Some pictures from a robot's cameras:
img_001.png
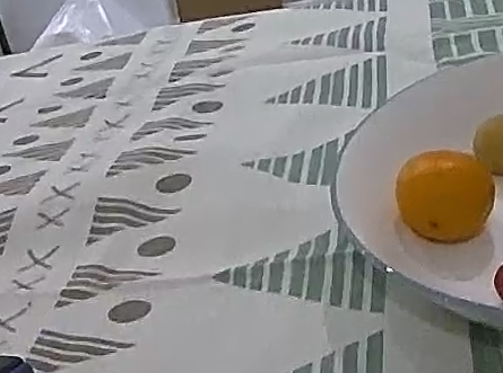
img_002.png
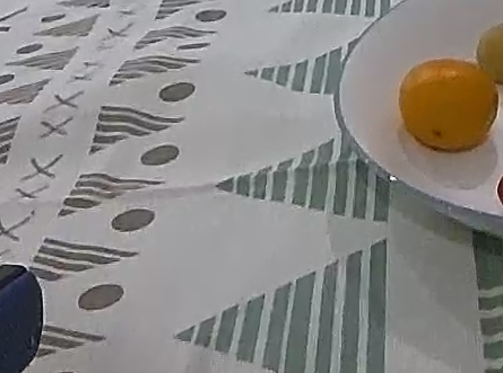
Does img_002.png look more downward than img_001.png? yes
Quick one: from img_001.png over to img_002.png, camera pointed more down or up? down
